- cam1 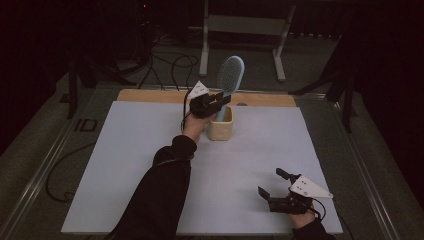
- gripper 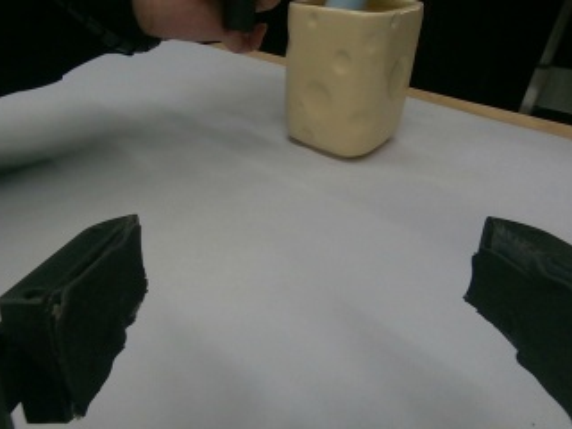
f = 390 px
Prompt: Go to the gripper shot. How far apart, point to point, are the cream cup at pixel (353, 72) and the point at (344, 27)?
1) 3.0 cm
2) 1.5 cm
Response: 1

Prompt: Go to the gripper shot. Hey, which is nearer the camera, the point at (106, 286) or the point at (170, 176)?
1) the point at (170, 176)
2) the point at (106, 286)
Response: 2

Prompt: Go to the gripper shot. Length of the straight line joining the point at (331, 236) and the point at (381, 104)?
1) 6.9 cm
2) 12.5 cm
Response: 2

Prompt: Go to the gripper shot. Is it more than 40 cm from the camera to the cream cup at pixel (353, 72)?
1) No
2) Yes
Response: 1

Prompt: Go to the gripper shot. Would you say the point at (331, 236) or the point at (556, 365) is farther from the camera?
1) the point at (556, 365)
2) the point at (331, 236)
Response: 2

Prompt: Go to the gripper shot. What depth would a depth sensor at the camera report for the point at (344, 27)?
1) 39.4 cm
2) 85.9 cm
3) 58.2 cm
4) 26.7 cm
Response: 4

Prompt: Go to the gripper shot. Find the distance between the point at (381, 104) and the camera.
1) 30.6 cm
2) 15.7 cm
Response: 1

